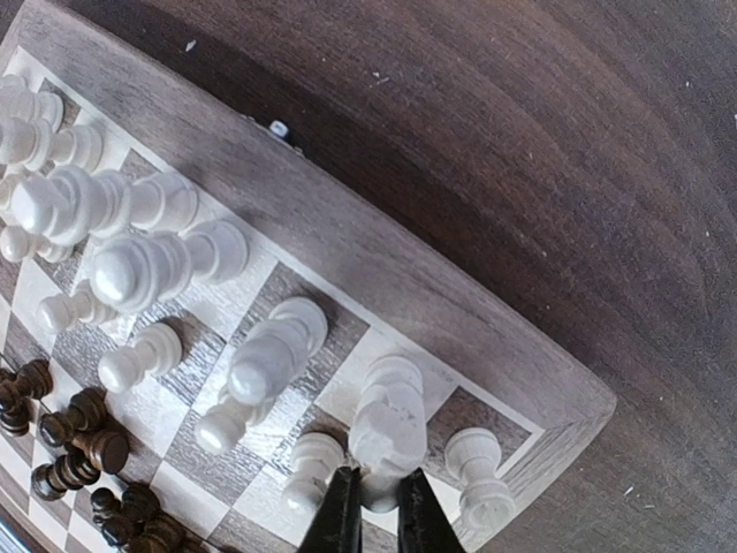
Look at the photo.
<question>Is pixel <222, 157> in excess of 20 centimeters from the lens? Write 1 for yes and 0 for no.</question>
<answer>0</answer>
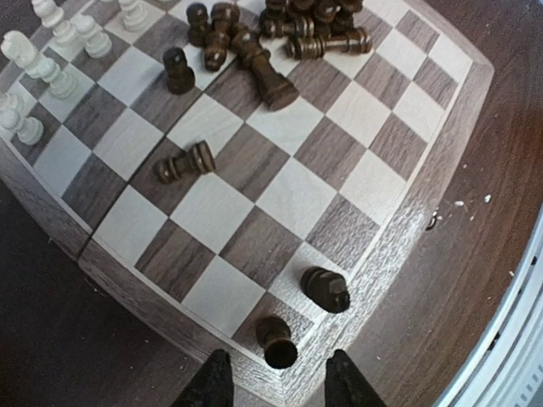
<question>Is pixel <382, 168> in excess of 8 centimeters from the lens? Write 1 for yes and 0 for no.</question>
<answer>1</answer>
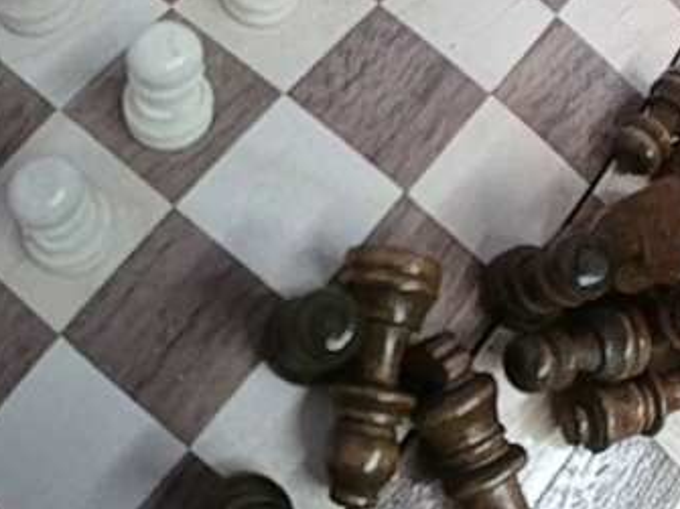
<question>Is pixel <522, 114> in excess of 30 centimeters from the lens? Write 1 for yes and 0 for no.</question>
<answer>0</answer>
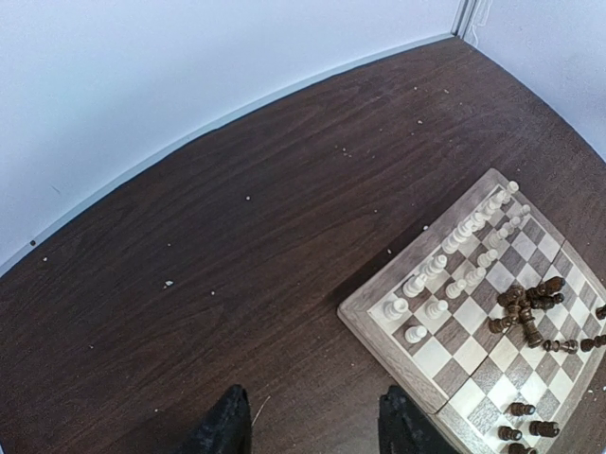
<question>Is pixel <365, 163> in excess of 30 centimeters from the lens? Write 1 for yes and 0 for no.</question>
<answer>1</answer>
